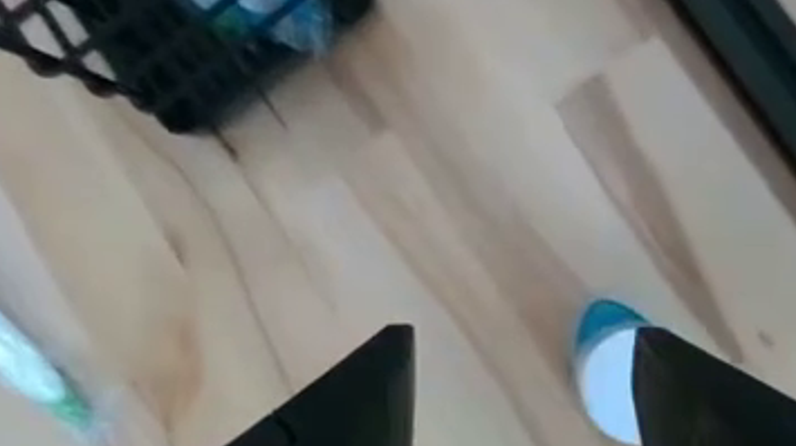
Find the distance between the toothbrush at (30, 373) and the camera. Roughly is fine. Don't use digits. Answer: two hundred fifty-six millimetres
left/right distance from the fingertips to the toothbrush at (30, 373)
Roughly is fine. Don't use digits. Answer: left one hundred sixty-two millimetres
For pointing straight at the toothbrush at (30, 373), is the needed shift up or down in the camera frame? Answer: down
